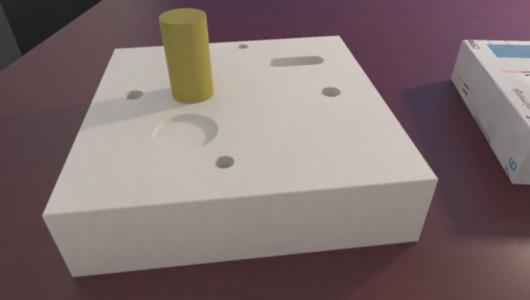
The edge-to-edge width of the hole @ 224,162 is 1.0 cm.
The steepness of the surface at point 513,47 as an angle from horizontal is 0°.
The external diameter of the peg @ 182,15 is 2.7 cm.
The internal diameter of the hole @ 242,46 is 0.9 cm.
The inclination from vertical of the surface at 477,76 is 0°.
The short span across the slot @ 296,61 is 1.5 cm.
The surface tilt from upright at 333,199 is 0°.
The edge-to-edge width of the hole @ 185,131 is 3.8 cm.
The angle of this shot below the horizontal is 37°.
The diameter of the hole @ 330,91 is 1.3 cm.
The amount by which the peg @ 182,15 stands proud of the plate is 5.2 cm.
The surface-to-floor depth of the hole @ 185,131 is 0.3 cm.
